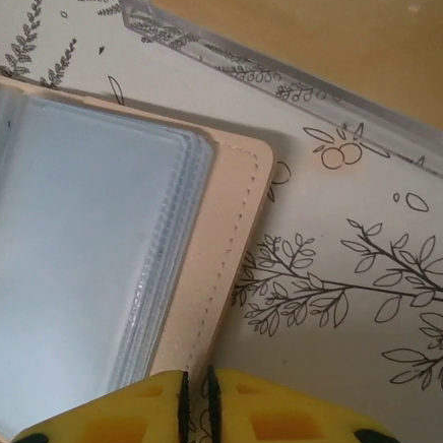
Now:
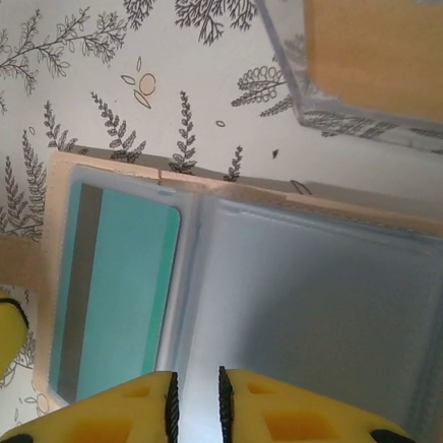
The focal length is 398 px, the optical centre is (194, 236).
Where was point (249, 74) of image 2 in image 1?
out of view
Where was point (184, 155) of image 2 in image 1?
[26, 38]
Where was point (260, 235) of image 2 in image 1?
[64, 113]
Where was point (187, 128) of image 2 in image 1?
[35, 13]
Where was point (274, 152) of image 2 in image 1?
[101, 49]
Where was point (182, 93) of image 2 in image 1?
out of view
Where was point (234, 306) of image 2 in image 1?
[28, 176]
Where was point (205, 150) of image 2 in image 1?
[46, 36]
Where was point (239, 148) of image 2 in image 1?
[73, 40]
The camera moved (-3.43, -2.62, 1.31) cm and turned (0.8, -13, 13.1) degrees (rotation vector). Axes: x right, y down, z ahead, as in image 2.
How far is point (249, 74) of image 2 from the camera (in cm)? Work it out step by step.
Match in image 1: out of view, so can't triangulate
Depth ≈ 11.3 cm
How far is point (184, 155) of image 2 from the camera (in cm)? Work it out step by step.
Match in image 1: (26, 38)
Lens distortion: small
With the camera's turn undone = (26, 38) rotated by (-0.8, 13, -13.1) degrees = (89, 89)
Disparity in x = 89 - 184 = -95 px
Pixels from centre = 89 - 194 = -105 px
Depth = (focal length * move right - pixels from centre * move ahead) / disparity = (398 * (-3.43) - (-105) * 1.31) / (-95) = (-1365.14 - (-137.55)) / (-95) = -1227.59 / (-95) = 12.9 cm
